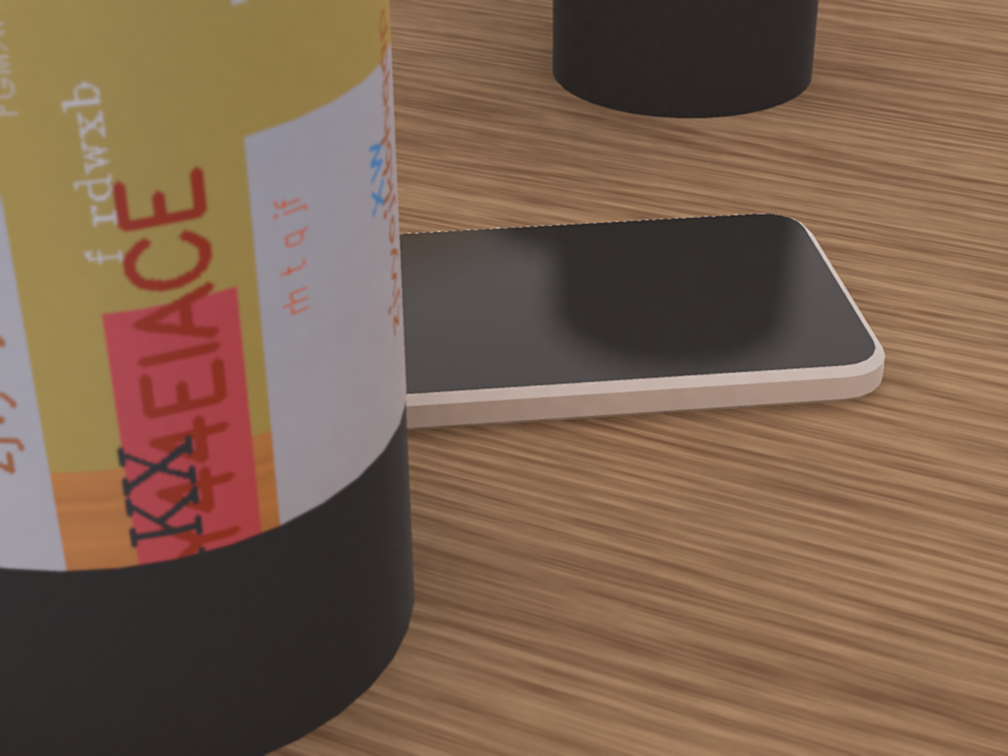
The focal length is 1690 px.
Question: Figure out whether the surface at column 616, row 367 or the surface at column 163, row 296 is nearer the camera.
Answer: the surface at column 163, row 296

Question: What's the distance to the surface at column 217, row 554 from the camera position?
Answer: 0.232m

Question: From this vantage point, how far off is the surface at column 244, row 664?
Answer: 0.244m

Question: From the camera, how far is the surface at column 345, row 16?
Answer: 0.214m

